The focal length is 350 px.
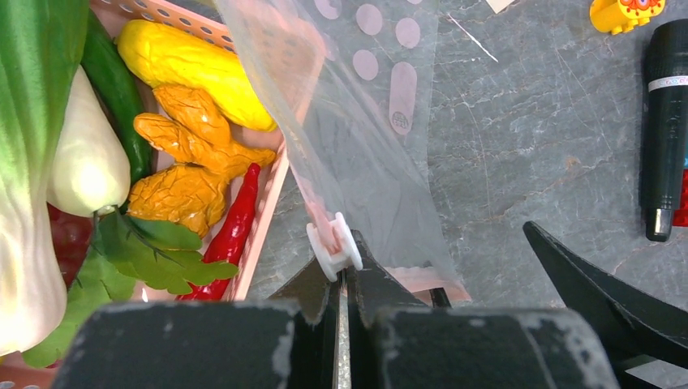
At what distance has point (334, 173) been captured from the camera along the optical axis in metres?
0.303

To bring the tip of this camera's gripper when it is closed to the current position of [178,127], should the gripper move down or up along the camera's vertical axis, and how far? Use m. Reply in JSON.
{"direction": "up", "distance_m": 0.065}

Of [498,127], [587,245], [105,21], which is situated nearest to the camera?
[105,21]

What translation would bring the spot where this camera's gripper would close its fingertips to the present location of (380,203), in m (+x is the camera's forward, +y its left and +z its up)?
(0.164, -0.029, 0.011)

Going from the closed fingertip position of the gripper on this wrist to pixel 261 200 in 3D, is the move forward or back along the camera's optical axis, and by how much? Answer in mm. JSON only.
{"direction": "forward", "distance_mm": 108}

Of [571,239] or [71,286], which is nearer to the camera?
[71,286]

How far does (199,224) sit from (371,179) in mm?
146

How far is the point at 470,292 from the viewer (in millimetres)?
340

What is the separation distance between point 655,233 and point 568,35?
0.235 meters

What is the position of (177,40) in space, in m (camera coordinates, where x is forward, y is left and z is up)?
(0.234, 0.116, 0.104)

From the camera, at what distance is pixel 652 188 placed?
378 millimetres

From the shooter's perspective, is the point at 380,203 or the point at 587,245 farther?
the point at 587,245

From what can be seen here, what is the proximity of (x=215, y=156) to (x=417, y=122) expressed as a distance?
0.181m

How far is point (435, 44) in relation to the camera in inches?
13.06

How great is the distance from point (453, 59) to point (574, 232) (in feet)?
0.736

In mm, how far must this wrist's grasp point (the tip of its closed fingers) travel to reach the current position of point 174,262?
145

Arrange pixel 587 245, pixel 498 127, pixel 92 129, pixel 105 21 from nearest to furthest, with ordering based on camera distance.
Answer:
1. pixel 92 129
2. pixel 105 21
3. pixel 498 127
4. pixel 587 245

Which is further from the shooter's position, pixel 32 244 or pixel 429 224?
pixel 429 224

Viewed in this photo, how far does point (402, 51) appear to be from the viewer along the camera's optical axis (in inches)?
12.73

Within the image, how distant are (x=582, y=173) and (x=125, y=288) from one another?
43.7 cm

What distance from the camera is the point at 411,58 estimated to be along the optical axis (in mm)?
326

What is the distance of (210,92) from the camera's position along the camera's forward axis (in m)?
0.244

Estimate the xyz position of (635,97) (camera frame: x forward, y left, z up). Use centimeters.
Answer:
(39.4, -32.4, 11.1)

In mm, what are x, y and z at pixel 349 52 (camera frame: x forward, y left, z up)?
(311, 0, 127)

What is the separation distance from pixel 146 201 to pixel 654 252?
1.709 ft

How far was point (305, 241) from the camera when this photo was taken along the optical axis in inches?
11.86

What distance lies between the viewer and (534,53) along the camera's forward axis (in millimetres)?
360
